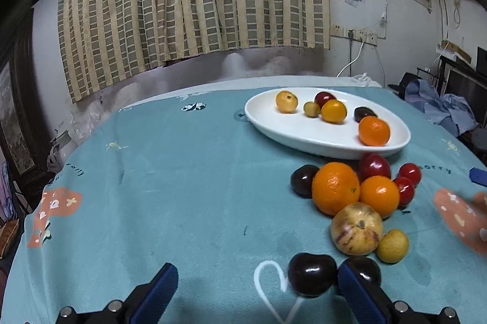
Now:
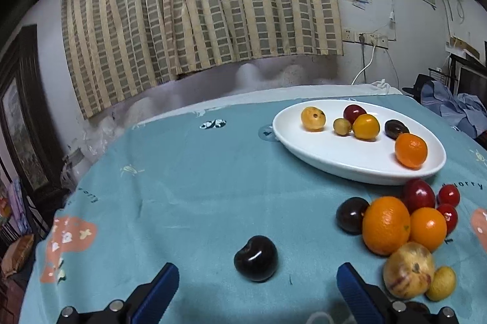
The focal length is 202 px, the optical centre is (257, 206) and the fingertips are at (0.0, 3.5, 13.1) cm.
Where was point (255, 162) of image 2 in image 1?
[227, 139]
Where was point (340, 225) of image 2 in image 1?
[294, 188]
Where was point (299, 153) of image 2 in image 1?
[265, 130]
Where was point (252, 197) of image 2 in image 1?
[220, 167]
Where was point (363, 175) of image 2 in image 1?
[320, 147]
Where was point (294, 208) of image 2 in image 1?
[255, 175]
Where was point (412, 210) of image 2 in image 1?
[364, 178]
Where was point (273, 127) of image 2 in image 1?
[245, 109]
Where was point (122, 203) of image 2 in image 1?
[105, 174]
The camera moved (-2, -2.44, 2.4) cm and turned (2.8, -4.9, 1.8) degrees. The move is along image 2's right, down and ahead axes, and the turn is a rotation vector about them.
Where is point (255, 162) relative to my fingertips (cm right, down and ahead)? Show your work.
Match in image 1: (227, 139)
Lens distortion: too large to triangulate
Depth ≈ 25.1 cm
Right of the camera = (x - centre x) * depth / focal length = (255 - 257) * 25.1 / 202 = -0.2 cm
Down from the camera = (y - centre y) * depth / focal length = (162 - 206) * 25.1 / 202 = -5.5 cm
From the fingertips = (right, down, depth) - fingertips = (-0.2, -5.5, 25.1) - (0.0, 3.5, 13.1) = (-0.2, -9.0, 12.0) cm
Between the fingers? no
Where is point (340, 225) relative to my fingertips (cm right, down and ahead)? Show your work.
Match in image 1: (294, 188)
Lens distortion: too large to triangulate
Depth ≈ 15.5 cm
Right of the camera ≈ 6.9 cm
Down from the camera ≈ 1.5 cm
From the fingertips = (right, down, depth) - fingertips = (6.9, 1.5, 15.5) - (0.0, 3.5, 13.1) = (6.9, -2.0, 2.4) cm
Between the fingers? no
